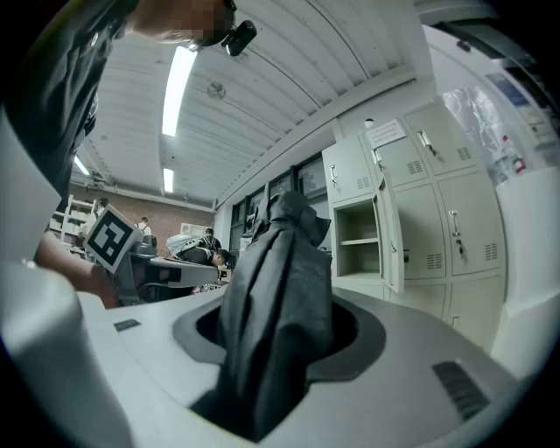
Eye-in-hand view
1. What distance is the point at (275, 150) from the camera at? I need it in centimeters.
About 211.8 cm from the camera.
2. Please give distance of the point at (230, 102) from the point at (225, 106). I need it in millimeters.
~93 mm
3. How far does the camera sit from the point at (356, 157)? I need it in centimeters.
It's roughly 70.9 cm from the lens.
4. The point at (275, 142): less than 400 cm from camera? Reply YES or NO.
YES
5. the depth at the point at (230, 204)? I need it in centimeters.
I'd estimate 400.1 cm.
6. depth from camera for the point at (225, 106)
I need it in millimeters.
It's about 1336 mm away.
